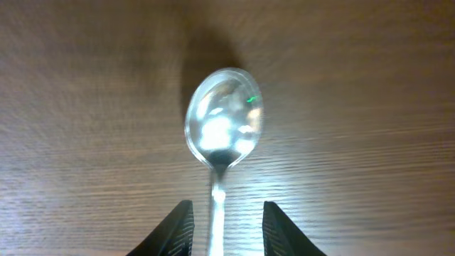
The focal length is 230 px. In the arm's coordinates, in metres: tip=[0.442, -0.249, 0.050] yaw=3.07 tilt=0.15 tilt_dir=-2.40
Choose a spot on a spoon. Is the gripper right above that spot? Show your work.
Spoon: pixel (223, 120)
Spot straight below the gripper: (217, 160)
Error right in the image ≈ 0.003 m
Error up in the image ≈ 0.025 m
Image right, in the arm's axes = (cos(yaw), sin(yaw)) = (cos(3.07), sin(3.07)) = (-0.997, 0.072)
Image up, in the arm's axes = (-sin(yaw), cos(yaw)) = (-0.072, -0.997)
Move = error right * image right + error up * image up = 0.003 * (-0.997, 0.072) + 0.025 * (-0.072, -0.997) = (-0.005, -0.025) m
New position = tip + move = (0.442, -0.249) + (-0.005, -0.025) = (0.437, -0.274) m
Distance to move = sqrt((-0.005)^2 + (-0.025)^2) = 0.025 m
Lined up (within 0.02 m)? 0.025 >= 0.02, so no
